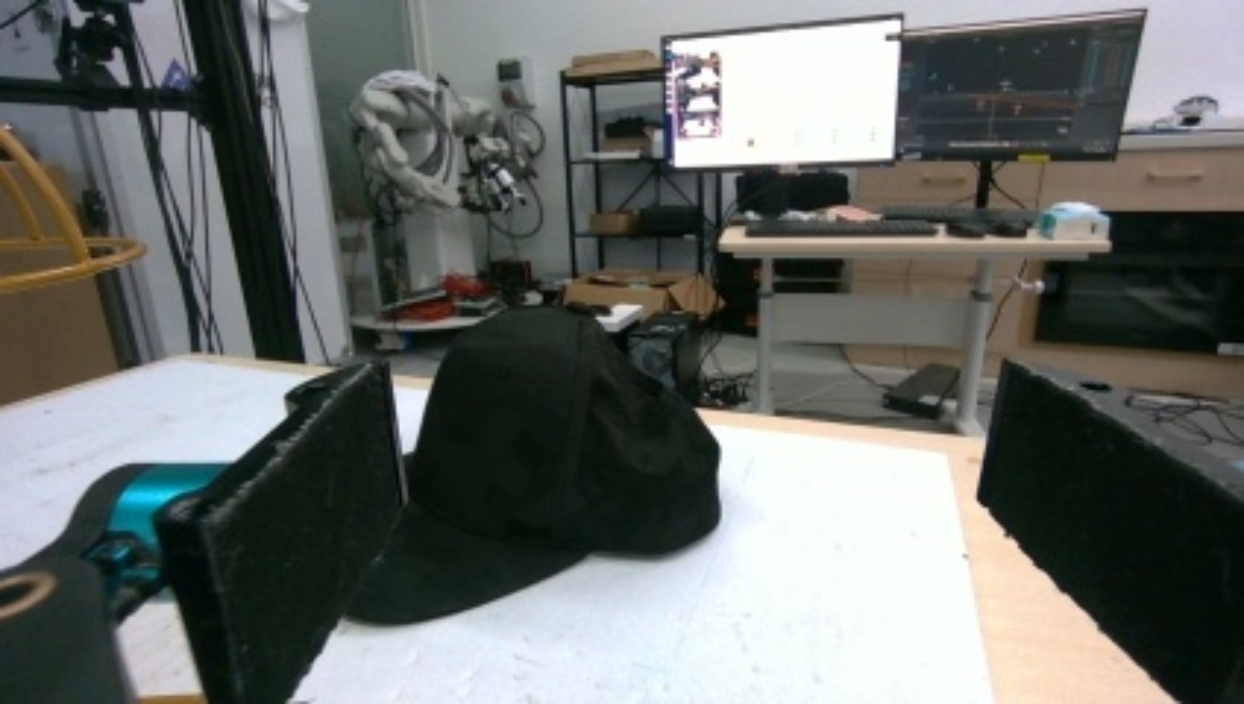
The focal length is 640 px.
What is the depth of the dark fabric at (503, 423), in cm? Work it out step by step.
Physical size ≈ 14.4 cm
Edges: (476, 326), (546, 575)
Apparent size = √((546 - 476)² + (575 - 326)²) = 259 px
Depth = focal length × physical size / apparent size = 640 × 14.4 / 259 = 35.6 cm
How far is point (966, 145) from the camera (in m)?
1.63
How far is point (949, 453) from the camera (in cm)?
44.4
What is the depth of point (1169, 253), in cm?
210.5
